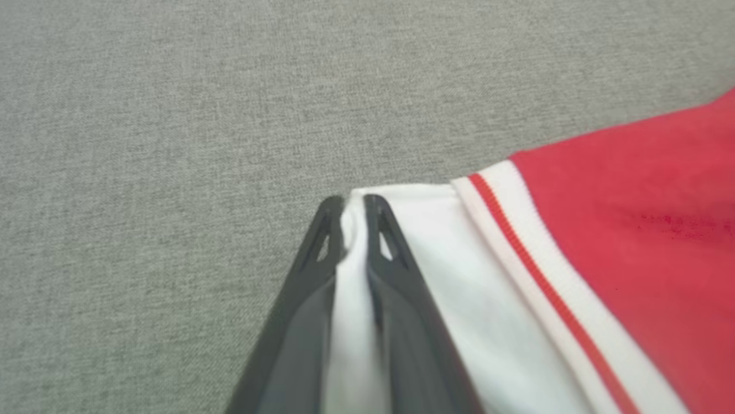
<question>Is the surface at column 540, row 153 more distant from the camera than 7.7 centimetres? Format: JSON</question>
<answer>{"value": true}</answer>
